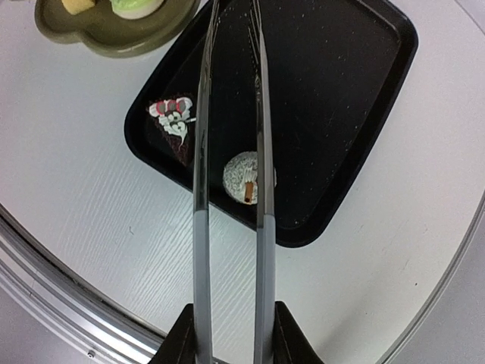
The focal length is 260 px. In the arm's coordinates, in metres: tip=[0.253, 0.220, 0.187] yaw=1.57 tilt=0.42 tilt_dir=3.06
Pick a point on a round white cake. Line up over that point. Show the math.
Round white cake: pixel (246, 177)
Where the gripper would land: (228, 223)
Gap right in the picture ≈ 0.017 m
Gap up in the picture ≈ 0.051 m
Picture right, in the arm's axes = (cos(yaw), sin(yaw)) = (cos(1.57), sin(1.57)) = (0.001, 1.000)
Picture up, in the arm's axes = (-sin(yaw), cos(yaw)) = (-1.000, 0.001)
Move = gap right · picture right + gap up · picture up = 0.017 · (0.001, 1.000) + 0.051 · (-1.000, 0.001) = (-0.051, 0.017) m
Goal = tip + move = (0.253, 0.220) + (-0.051, 0.017) = (0.202, 0.237) m
Distance to move = √((-0.051)² + 0.017²) = 0.054 m
Lined up to begin with (within 0.02 m)? 0.054 ≥ 0.02, so no
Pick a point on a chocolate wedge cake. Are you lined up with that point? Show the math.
Chocolate wedge cake: pixel (173, 125)
Where the gripper would land: (228, 223)
Gap right in the picture ≈ -0.052 m
Gap up in the picture ≈ 0.100 m
Picture right, in the arm's axes = (cos(yaw), sin(yaw)) = (cos(1.57), sin(1.57)) = (0.001, 1.000)
Picture up, in the arm's axes = (-sin(yaw), cos(yaw)) = (-1.000, 0.001)
Move = gap right · picture right + gap up · picture up = -0.052 · (0.001, 1.000) + 0.100 · (-1.000, 0.001) = (-0.100, -0.052) m
Goal = tip + move = (0.253, 0.220) + (-0.100, -0.052) = (0.153, 0.168) m
Distance to move = √((-0.100)² + (-0.052)²) = 0.113 m
Lined up (within 0.02 m)? 0.113 ≥ 0.02, so no
